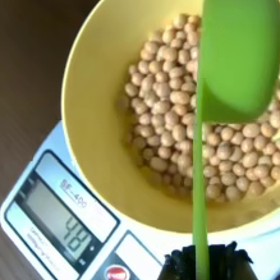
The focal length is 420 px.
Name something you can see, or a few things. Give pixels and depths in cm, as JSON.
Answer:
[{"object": "green scoop", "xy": [242, 32], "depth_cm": 12.1}, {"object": "beans", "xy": [173, 107], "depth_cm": 19.8}]

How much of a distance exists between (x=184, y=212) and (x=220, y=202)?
0.065ft

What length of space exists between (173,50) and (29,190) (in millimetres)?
128

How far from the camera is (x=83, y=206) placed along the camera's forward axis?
0.801ft

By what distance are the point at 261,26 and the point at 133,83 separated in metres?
0.095

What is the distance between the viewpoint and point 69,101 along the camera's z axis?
7.33 inches

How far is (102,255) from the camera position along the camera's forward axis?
9.24 inches

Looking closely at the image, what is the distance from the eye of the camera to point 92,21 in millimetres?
188

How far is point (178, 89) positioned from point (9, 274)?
0.173 meters

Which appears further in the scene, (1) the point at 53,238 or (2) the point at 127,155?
(1) the point at 53,238

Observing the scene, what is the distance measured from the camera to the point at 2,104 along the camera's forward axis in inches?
12.33

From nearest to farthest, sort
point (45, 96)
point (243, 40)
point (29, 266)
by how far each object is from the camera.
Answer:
point (243, 40) < point (29, 266) < point (45, 96)

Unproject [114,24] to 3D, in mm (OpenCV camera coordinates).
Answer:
(-11, -53, 195)

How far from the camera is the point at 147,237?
8.78 inches

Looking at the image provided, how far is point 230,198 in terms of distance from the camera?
18.6 centimetres

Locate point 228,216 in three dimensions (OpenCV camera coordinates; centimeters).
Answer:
(3.7, 3.2, 16.9)

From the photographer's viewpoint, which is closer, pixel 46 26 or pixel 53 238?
pixel 53 238

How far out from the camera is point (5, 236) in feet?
0.949
